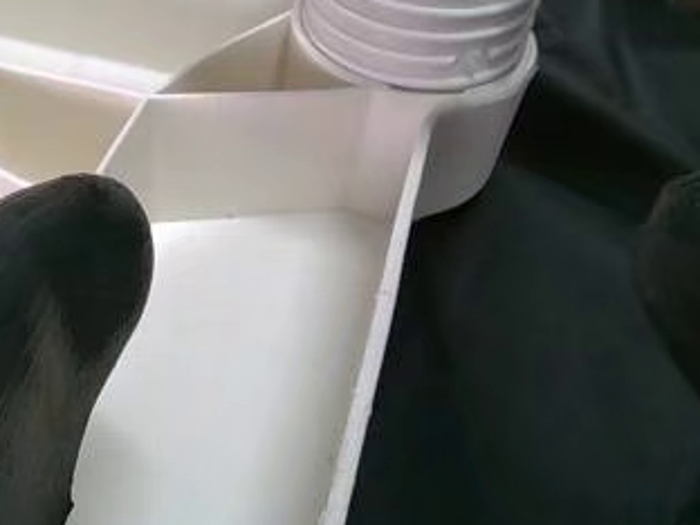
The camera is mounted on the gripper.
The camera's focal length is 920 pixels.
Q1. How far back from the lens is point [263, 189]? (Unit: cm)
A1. 20.8 cm

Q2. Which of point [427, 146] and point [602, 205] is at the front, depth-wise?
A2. point [427, 146]

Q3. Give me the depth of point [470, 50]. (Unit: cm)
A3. 19.2 cm

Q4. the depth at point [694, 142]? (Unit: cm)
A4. 27.8 cm

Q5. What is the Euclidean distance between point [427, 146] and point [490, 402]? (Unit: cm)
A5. 5.8 cm

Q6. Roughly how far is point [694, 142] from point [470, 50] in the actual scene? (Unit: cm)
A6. 11.7 cm

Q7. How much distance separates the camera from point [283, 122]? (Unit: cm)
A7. 19.9 cm

